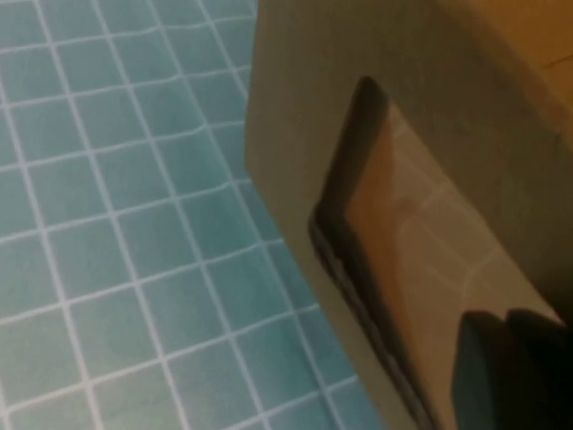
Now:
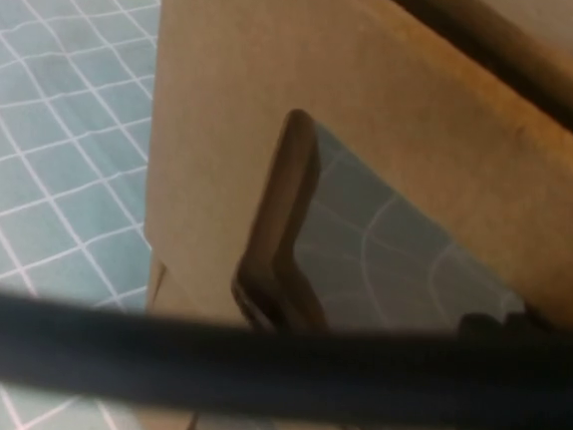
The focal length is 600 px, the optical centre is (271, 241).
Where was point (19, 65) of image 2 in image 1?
out of view
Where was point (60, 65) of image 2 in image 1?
out of view
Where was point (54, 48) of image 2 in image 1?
out of view
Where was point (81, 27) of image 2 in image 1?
out of view
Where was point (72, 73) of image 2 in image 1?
out of view
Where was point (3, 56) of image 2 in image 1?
out of view
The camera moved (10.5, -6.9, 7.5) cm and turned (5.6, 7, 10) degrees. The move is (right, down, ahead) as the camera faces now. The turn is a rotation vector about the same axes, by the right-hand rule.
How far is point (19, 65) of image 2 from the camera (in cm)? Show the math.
Same point in image 1: out of view, so can't triangulate
Estimated depth ≈ 52.1 cm
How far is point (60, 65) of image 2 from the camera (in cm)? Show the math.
Same point in image 1: out of view, so can't triangulate
Estimated depth ≈ 53.2 cm
